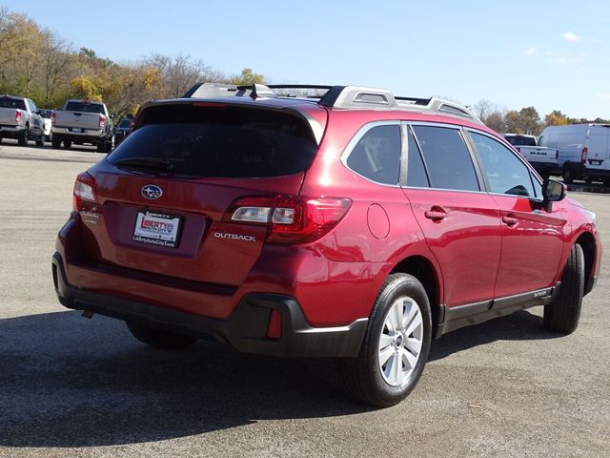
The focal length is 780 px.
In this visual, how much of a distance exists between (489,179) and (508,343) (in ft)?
5.06

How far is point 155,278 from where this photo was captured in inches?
168

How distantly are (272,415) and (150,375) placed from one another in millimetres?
981

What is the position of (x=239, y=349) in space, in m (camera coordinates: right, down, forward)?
(-0.34, 0.62, 4.06)

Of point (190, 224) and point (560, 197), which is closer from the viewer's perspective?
point (190, 224)

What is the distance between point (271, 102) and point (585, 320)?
442 cm

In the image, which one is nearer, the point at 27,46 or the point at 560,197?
the point at 560,197

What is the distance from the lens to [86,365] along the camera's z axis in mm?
5031

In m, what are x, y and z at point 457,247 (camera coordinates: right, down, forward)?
(0.99, 0.12, 5.06)

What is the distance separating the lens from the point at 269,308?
3.97 metres

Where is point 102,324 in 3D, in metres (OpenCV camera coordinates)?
(-1.58, 0.75, 6.14)

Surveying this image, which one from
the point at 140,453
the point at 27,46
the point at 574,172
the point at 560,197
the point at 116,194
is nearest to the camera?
the point at 140,453

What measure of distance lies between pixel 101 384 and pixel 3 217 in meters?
7.44

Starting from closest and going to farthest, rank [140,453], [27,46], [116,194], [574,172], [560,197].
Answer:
[140,453] → [116,194] → [560,197] → [574,172] → [27,46]

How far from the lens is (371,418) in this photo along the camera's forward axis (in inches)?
175

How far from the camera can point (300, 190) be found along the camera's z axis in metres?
4.06

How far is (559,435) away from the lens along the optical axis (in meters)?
4.36

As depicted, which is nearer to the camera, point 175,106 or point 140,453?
point 140,453

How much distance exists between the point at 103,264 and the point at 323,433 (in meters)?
1.60

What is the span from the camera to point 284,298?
156 inches

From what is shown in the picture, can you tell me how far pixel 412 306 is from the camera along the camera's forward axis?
4.71 m

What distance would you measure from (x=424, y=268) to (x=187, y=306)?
1.58 metres

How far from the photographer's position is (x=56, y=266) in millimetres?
4801
